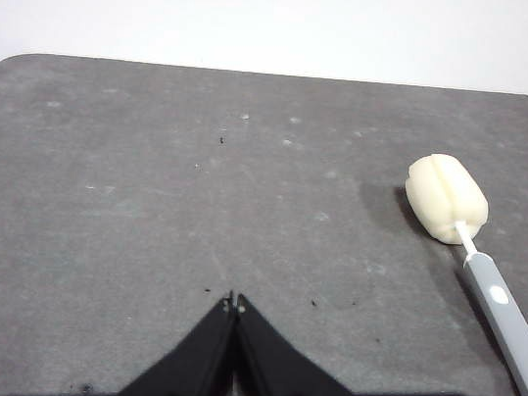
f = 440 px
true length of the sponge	8.1 centimetres
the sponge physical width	5.5 centimetres
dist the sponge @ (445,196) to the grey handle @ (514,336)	13.0 centimetres
